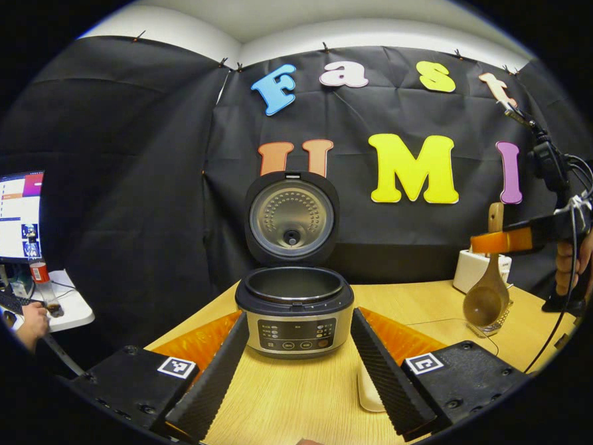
Looking at this photo, what's the depth of the silver-and-black rice cooker at <295, 309> in mm?

Roughly 274mm.

Does the camera see point <285, 264> from a shorter distance than point <307, 154>?

Yes.

Point <258, 358> from point <369, 70>, distance in mm?

Roughly 1166mm.

